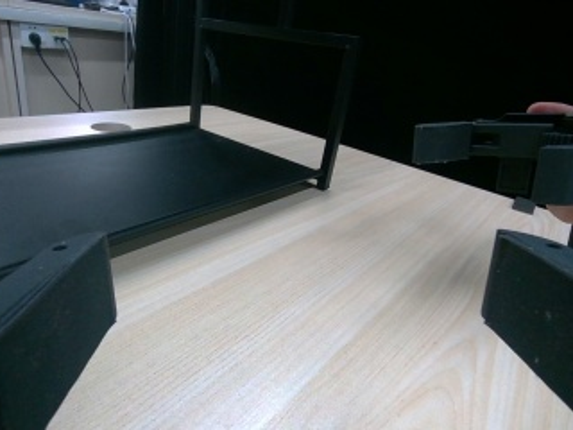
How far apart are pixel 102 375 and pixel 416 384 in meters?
0.13

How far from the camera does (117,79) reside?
1.71 metres

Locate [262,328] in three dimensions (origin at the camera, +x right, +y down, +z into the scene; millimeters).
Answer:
(-12, 56, 192)

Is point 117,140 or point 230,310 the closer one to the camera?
point 230,310

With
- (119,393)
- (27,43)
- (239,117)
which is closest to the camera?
(119,393)

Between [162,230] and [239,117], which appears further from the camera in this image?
[239,117]

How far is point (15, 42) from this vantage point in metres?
1.37

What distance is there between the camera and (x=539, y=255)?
8.6cm

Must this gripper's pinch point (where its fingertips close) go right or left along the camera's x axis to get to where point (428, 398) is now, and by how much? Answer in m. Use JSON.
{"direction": "right", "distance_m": 0.056}

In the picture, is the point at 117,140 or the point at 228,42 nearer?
the point at 117,140

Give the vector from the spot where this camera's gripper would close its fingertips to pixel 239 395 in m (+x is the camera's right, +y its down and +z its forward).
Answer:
(-0.023, 0.065, 0.041)

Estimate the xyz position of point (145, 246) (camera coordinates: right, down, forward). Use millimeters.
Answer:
(-90, 20, 243)

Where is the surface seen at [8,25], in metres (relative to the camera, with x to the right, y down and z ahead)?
(-1.000, -0.679, 1.338)

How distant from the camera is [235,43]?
119.8 centimetres

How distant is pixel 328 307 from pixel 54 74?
1.72 metres

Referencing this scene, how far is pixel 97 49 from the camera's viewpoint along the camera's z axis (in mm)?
1602

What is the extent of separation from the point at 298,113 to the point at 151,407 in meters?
1.03

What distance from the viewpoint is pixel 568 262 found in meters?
0.08

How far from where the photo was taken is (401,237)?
12.06 inches

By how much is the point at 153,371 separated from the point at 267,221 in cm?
15.7

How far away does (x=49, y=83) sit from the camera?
150.0 cm

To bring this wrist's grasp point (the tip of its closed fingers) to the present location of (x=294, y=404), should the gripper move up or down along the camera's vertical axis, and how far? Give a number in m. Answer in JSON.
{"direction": "down", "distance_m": 0.068}

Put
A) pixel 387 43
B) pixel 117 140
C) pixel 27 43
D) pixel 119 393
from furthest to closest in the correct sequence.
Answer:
1. pixel 27 43
2. pixel 387 43
3. pixel 117 140
4. pixel 119 393

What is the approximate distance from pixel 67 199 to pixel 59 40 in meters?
1.56

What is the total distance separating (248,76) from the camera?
1193 mm

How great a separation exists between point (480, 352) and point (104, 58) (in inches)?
72.68

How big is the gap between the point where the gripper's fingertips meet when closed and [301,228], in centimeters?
18.2
